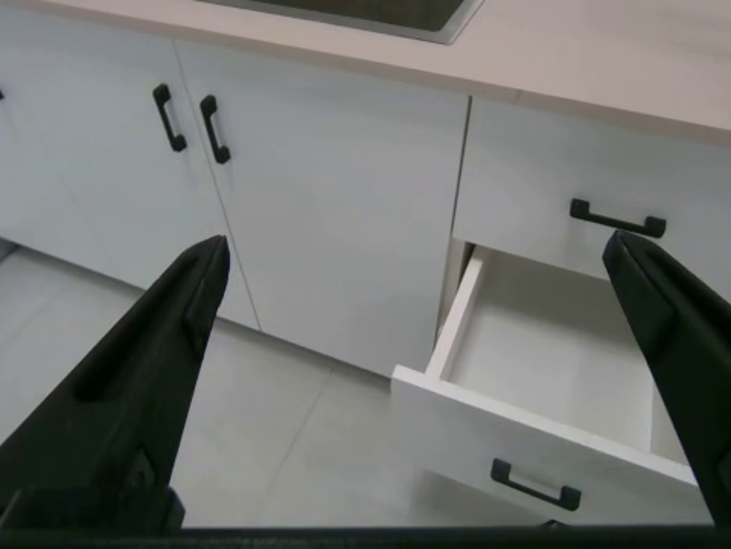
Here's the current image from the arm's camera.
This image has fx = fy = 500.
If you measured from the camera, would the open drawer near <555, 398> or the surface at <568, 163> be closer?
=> surface at <568, 163>
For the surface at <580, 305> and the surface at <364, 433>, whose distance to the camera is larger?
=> surface at <364, 433>
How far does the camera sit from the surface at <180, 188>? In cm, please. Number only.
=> 84.2
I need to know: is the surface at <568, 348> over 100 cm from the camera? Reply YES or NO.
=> NO.
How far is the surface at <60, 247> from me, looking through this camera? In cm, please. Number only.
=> 117.5
